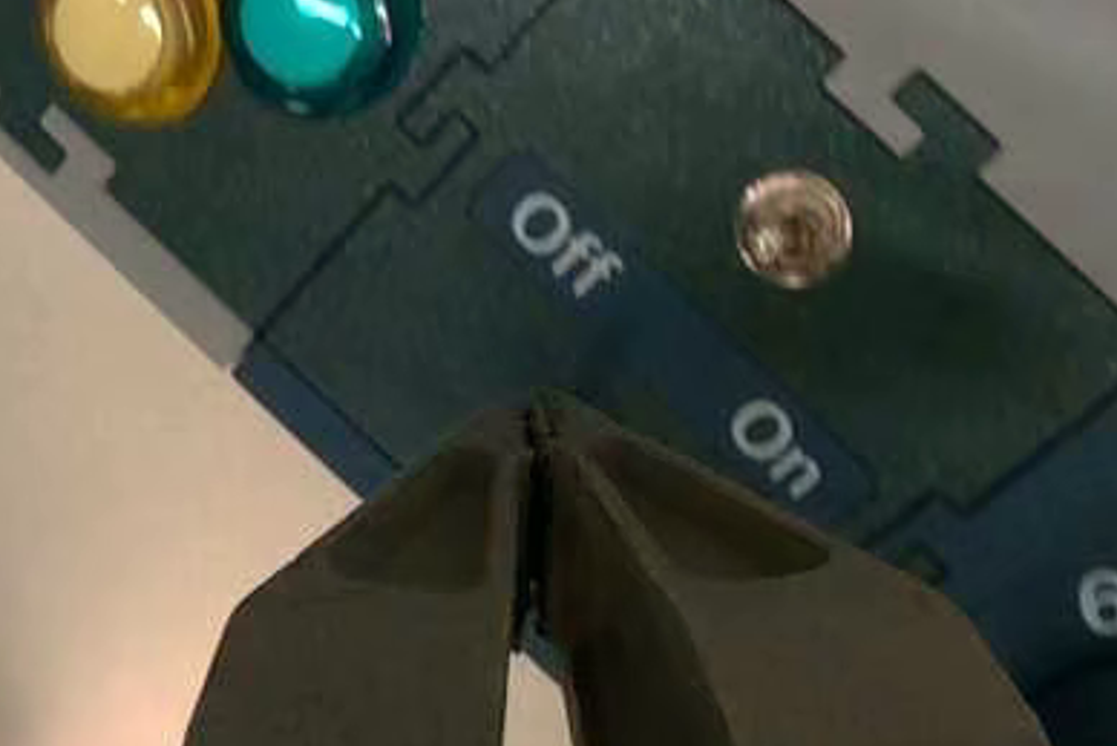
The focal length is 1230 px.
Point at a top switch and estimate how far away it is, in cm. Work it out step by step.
Pixel: (793, 228)
Opposite edges: (735, 228), (853, 228)
Size in the image = 853 - 735 = 118 px
True size ~ 1.7 cm
Distance = focal length * true size / size in the image = 1230 * 1.7 / 118 = 17.7 cm
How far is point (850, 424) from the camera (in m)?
0.184
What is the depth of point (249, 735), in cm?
7.1
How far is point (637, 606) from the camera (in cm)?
9.1
